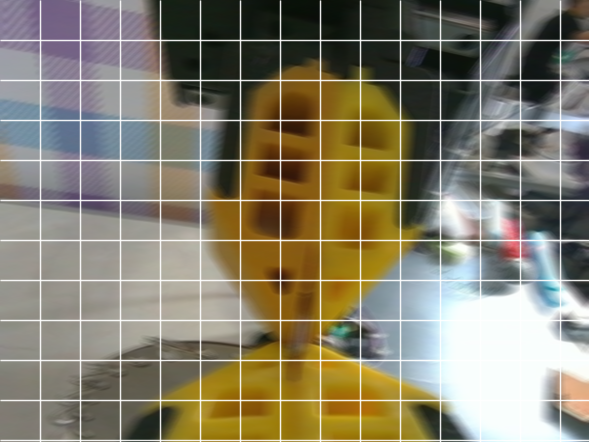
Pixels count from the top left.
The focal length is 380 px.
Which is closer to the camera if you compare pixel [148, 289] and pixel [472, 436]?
pixel [472, 436]
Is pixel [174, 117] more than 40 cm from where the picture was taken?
yes
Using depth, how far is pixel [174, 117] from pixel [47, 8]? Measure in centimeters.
~24.4 cm
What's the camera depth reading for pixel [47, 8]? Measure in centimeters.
~58.4 cm
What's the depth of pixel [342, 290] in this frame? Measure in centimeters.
~8.7 cm
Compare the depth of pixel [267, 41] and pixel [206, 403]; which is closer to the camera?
pixel [206, 403]
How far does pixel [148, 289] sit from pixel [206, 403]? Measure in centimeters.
~55.2 cm
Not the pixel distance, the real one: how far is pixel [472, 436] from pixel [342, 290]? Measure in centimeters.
~50.2 cm
